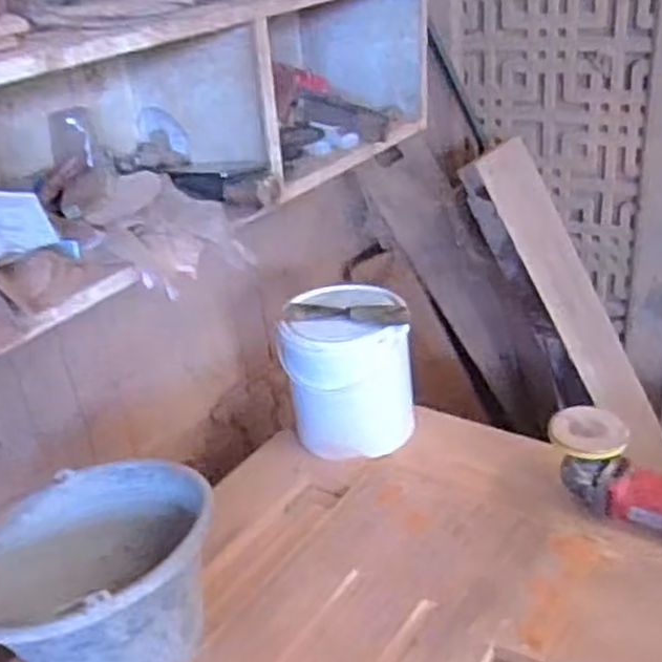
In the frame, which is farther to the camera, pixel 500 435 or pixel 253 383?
pixel 253 383

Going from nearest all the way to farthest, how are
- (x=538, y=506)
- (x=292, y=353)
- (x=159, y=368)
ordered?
(x=538, y=506), (x=292, y=353), (x=159, y=368)

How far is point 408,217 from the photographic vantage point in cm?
149.8

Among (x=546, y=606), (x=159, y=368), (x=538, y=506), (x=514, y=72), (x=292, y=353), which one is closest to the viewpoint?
(x=546, y=606)

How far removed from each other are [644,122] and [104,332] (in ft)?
3.088

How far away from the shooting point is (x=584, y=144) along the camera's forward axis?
1.402 metres

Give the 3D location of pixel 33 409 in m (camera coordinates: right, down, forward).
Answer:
(-0.405, 0.107, 1.077)

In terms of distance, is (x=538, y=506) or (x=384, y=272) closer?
(x=538, y=506)

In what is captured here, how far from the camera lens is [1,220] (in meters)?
0.724

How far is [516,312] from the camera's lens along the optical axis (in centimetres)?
135.3

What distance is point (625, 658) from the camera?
0.761m

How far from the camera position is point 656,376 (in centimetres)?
149.1

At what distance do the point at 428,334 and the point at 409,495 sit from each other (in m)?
0.589

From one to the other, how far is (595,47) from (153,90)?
2.427 feet

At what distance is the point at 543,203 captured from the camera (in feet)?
4.282

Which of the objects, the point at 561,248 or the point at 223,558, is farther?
the point at 561,248

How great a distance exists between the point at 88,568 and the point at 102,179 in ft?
1.472

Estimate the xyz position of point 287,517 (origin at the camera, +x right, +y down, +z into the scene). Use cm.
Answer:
(-5.6, 24.3, 101.8)

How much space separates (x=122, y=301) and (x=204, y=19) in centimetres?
46.4

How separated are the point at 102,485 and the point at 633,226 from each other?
1.013 metres

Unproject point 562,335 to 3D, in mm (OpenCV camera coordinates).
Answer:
(380, 7, 1286)

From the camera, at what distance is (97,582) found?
911 mm

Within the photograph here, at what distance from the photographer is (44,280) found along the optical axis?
2.544 ft
